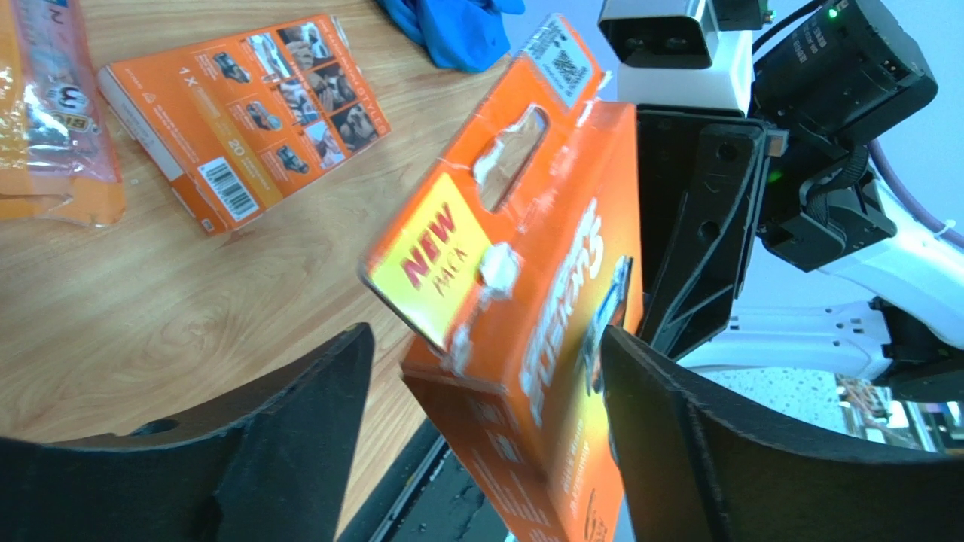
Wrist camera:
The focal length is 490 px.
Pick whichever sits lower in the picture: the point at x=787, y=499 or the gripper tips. The point at x=787, y=499.
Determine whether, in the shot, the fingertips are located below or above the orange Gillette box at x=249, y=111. Below.
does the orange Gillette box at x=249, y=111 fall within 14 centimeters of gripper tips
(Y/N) N.
